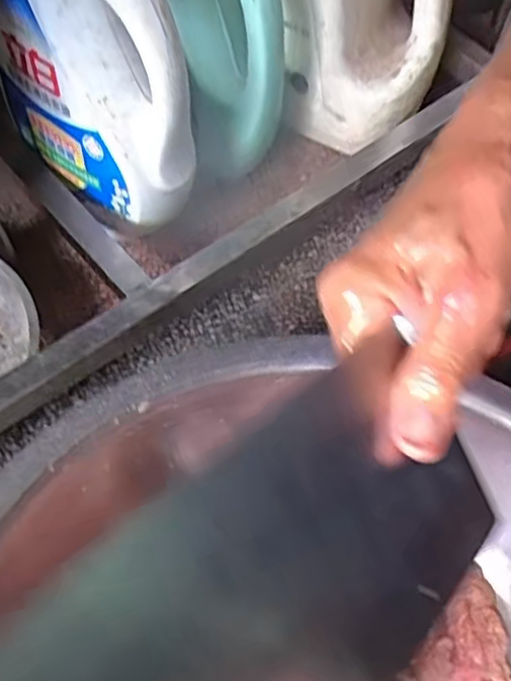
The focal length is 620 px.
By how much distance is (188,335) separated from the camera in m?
0.537

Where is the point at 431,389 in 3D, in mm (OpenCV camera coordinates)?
(63, 20, 224)

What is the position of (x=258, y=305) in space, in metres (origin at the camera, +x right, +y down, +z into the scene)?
(0.003, -0.023, 0.559)

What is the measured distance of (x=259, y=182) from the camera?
25.14 inches

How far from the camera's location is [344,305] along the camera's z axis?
0.766 feet

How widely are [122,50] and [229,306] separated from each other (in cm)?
20.1

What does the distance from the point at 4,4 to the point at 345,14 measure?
26.3 centimetres

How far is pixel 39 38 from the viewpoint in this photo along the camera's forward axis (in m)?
0.458

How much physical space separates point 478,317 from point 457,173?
52mm

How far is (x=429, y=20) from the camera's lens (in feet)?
1.841

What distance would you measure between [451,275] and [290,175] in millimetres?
452

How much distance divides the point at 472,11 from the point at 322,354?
561mm

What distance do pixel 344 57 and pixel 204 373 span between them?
34.2 centimetres

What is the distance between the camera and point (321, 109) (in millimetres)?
631

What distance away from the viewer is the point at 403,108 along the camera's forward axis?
0.602 m

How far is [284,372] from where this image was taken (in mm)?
391

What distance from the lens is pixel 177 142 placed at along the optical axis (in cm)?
48.0

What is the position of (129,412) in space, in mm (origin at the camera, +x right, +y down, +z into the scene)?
(-75, 47, 368)
